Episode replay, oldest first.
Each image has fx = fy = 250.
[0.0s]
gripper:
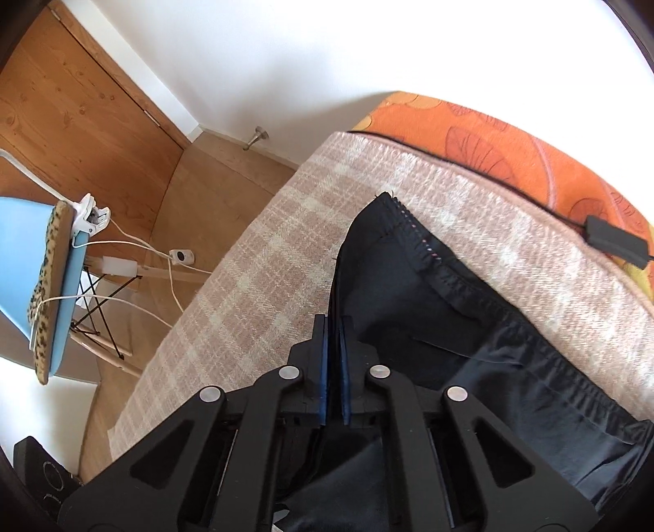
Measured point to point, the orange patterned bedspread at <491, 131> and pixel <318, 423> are 25 centimeters apart.
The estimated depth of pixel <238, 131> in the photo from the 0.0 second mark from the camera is 81 centimeters.
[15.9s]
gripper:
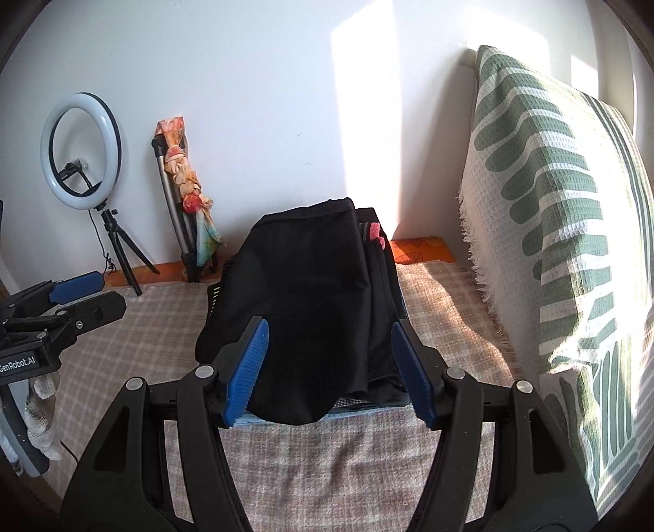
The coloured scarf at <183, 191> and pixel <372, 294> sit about 36 centimeters from each other.
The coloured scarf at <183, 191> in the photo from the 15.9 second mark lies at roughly 38 centimeters from the camera.
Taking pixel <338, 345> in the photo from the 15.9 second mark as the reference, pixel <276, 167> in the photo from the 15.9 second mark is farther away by 25 centimeters.
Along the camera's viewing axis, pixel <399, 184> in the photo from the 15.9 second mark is 46 centimeters out.
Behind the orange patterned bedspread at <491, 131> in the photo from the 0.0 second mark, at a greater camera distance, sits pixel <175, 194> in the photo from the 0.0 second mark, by 88 centimeters.
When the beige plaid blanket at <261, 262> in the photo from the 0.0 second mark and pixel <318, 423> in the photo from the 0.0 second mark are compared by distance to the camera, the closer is pixel <318, 423> in the photo from the 0.0 second mark.
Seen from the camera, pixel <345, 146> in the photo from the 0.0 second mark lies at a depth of 22 centimeters.
